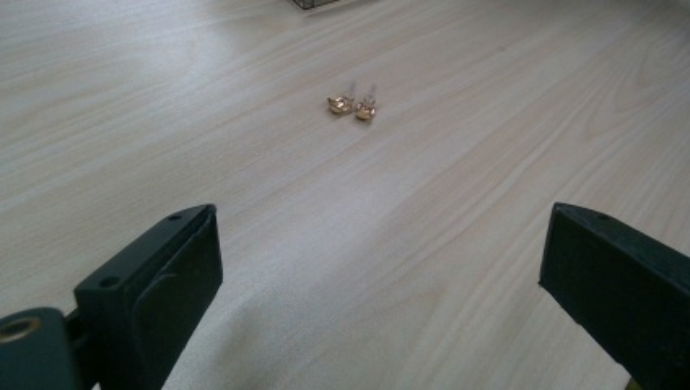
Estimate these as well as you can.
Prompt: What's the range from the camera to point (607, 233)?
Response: 74 mm

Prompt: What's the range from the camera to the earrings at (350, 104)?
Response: 184 mm

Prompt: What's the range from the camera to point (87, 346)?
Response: 56 mm

